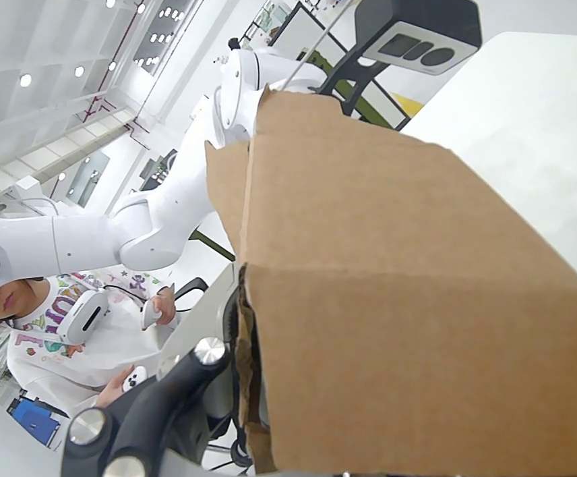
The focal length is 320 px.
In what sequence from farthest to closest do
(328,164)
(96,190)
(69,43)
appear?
(96,190)
(69,43)
(328,164)

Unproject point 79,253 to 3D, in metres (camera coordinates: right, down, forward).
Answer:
(-0.308, 0.019, 0.441)

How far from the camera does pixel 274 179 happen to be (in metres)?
0.102

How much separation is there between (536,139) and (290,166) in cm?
35.0

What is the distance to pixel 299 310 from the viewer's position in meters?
0.064

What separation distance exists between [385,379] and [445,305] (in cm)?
2.0

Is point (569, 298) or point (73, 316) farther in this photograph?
point (73, 316)

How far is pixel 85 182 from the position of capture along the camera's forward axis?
5.521 meters

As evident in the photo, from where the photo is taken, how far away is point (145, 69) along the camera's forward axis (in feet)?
18.864

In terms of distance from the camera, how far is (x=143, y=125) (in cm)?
585.4

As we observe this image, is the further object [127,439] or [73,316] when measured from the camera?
[73,316]

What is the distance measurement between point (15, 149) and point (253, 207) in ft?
21.491

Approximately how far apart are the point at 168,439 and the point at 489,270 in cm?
7.9

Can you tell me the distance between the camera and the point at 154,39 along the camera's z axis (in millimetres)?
5573

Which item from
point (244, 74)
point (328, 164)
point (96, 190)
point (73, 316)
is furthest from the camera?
point (96, 190)

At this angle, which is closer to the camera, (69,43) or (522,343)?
(522,343)

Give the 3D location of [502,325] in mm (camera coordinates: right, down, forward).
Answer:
(44, 18, 68)

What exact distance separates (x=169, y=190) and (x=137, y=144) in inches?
237.78

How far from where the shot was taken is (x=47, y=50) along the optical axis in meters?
4.446

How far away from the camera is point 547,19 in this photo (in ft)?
4.149

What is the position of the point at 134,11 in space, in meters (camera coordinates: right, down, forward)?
(-2.710, -4.017, 5.456)

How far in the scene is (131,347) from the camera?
828mm

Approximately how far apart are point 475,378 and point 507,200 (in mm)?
328
